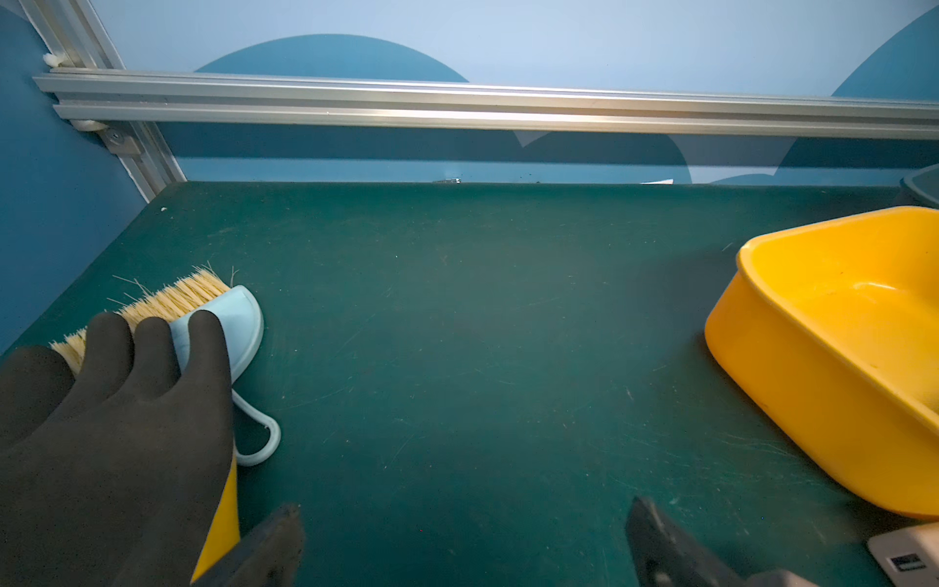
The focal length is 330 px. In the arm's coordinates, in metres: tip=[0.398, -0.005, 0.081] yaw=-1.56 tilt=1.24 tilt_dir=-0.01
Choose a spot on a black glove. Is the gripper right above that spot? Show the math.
Black glove: at (111, 431)
Where the gripper would land: (456, 550)
Gap right in the picture ≈ -0.149 m
Gap up in the picture ≈ 0.033 m
Picture right, in the arm's axes = (cos(yaw), sin(yaw)) = (cos(-1.56), sin(-1.56)) = (0.011, -1.000)
Picture up, in the arm's axes = (-sin(yaw), cos(yaw)) = (1.000, 0.011)
Move = gap right × picture right + gap up × picture up = -0.149 × (0.011, -1.000) + 0.033 × (1.000, 0.011) = (0.031, 0.149) m
New position = tip + move = (0.398, -0.005) + (0.031, 0.149) = (0.429, 0.144) m
Distance to move = √(0.031² + 0.149²) = 0.152 m
Lined up (within 0.02 m)? 0.152 ≥ 0.02, so no
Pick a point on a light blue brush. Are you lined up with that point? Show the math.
Light blue brush: at (238, 314)
Where the gripper would land: (456, 550)
Gap right in the picture ≈ -0.140 m
Gap up in the picture ≈ 0.114 m
Picture right, in the arm's axes = (cos(yaw), sin(yaw)) = (cos(-1.56), sin(-1.56)) = (0.011, -1.000)
Picture up, in the arm's axes = (-sin(yaw), cos(yaw)) = (1.000, 0.011)
Move = gap right × picture right + gap up × picture up = -0.140 × (0.011, -1.000) + 0.114 × (1.000, 0.011) = (0.112, 0.141) m
New position = tip + move = (0.398, -0.005) + (0.112, 0.141) = (0.510, 0.136) m
Distance to move = √(0.112² + 0.141²) = 0.180 m
Lined up (within 0.02 m)? 0.180 ≥ 0.02, so no
